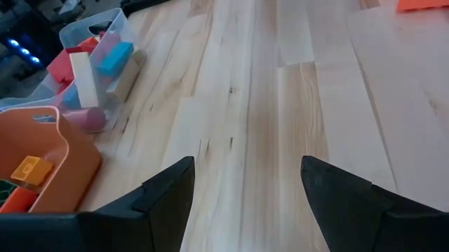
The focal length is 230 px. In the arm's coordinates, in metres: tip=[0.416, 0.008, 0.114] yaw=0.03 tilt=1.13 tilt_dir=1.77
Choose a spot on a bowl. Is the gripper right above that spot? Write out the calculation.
Bowl: pixel (78, 164)
Where the gripper would land: (281, 233)
Gap right in the picture ≈ -0.206 m
Gap up in the picture ≈ 0.082 m
Picture right, in the arm's axes = (cos(yaw), sin(yaw)) = (cos(0.03), sin(0.03)) = (1.000, 0.030)
Picture up, in the arm's axes = (-sin(yaw), cos(yaw)) = (-0.030, 1.000)
Move = gap right × picture right + gap up × picture up = -0.206 × (1.000, 0.030) + 0.082 × (-0.030, 1.000) = (-0.208, 0.076) m
Target = tip + move = (0.416, 0.008) + (-0.208, 0.076) = (0.208, 0.084) m
Length of the move = √((-0.208)² + 0.076²) = 0.221 m
Lined up (within 0.02 m)? 0.221 ≥ 0.02, so no
